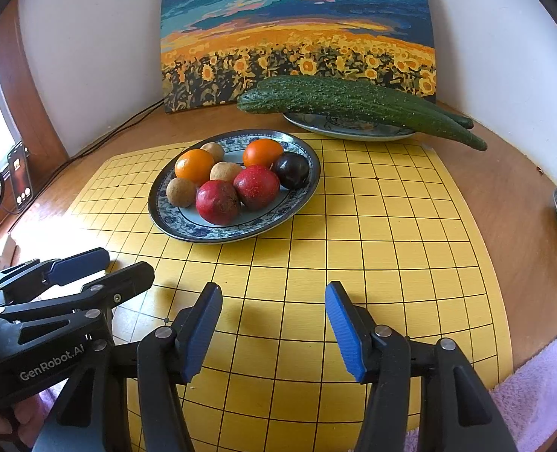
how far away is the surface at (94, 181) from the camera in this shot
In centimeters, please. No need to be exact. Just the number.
25
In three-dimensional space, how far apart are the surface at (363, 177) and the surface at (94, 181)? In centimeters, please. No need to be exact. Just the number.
35
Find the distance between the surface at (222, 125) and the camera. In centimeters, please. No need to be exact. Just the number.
30
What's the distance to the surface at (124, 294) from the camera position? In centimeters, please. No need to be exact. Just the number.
10
